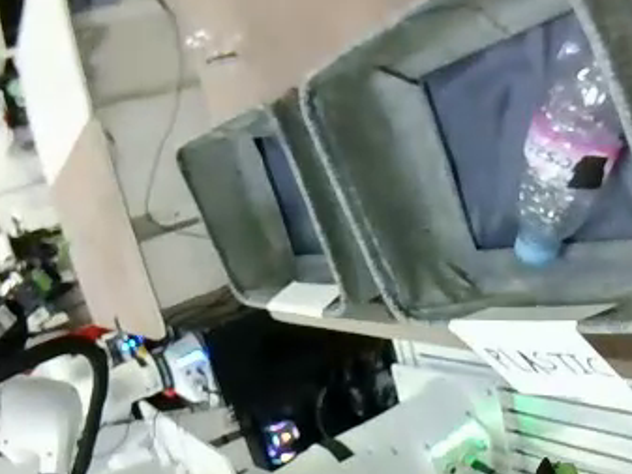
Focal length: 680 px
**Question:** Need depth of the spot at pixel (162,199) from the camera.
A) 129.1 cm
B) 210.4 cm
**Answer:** B

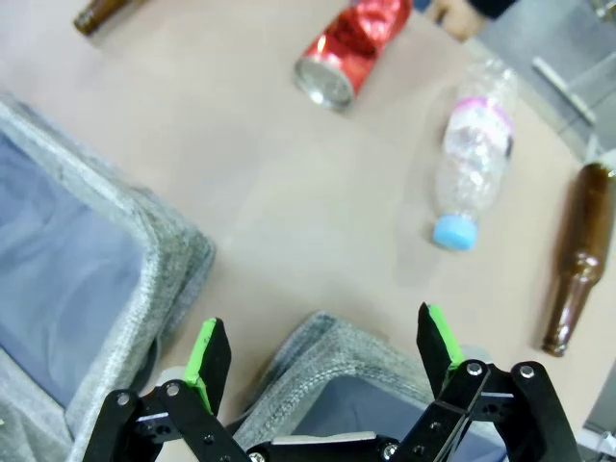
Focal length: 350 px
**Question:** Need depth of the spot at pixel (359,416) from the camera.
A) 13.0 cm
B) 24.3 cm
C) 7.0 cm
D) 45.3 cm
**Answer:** B

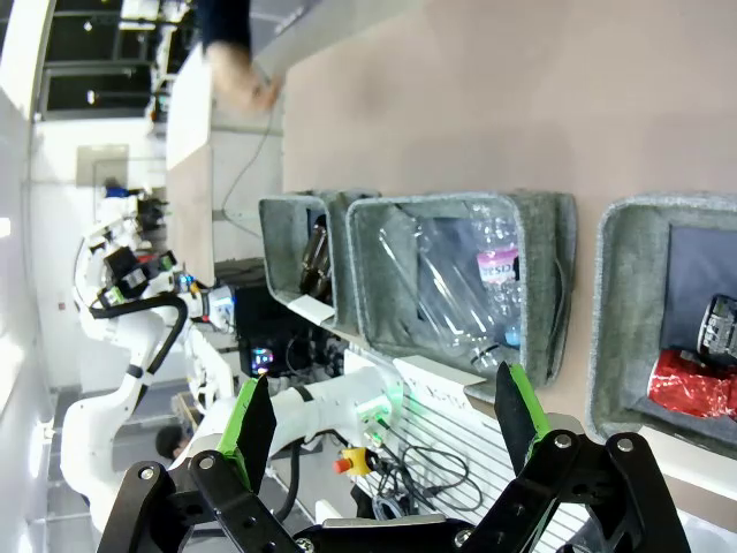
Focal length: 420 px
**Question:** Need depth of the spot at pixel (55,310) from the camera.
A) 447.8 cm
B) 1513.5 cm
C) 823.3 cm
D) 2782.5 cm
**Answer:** A

